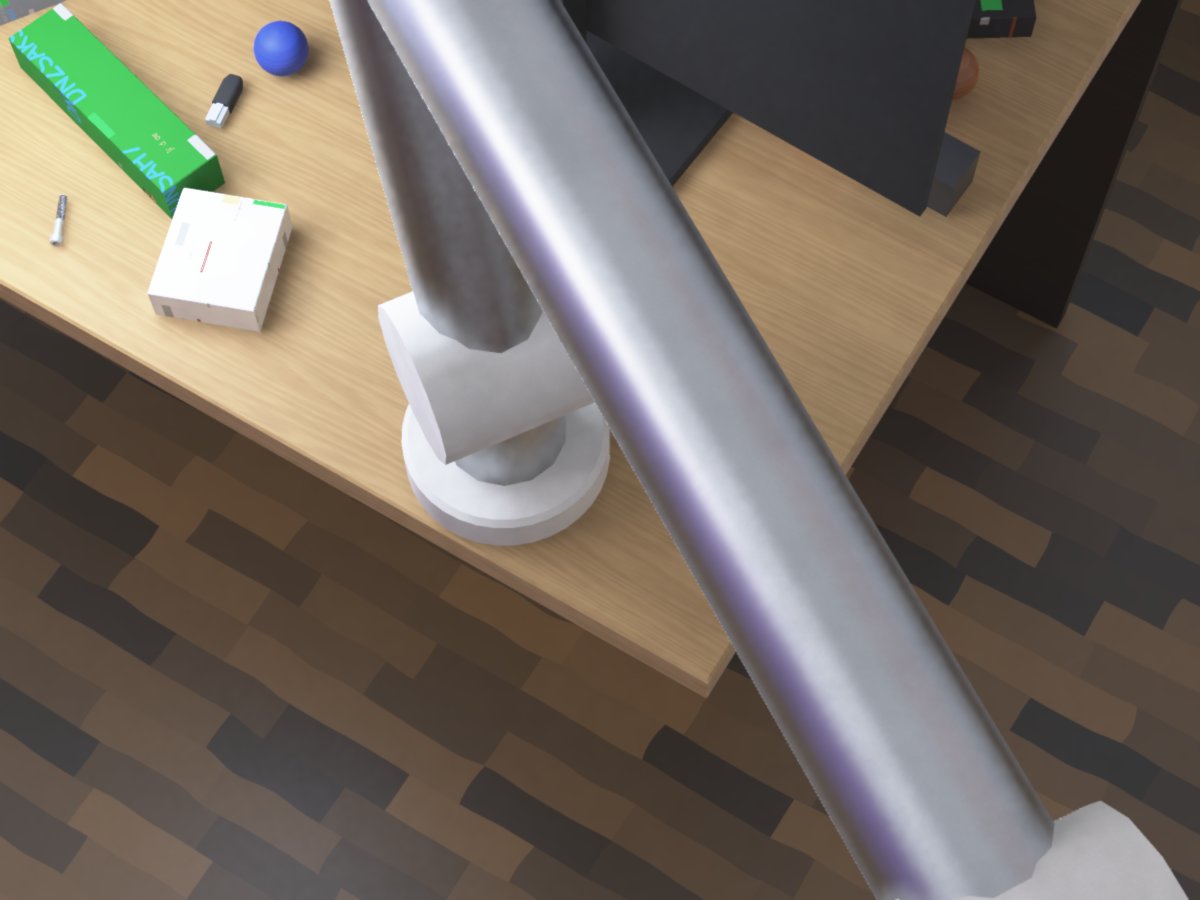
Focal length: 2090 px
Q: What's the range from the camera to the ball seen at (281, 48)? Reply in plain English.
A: I'd estimate 1.49 m.
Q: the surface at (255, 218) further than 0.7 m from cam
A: Yep
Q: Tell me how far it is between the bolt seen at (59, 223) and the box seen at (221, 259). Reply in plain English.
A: About 0.13 m, straight-line.
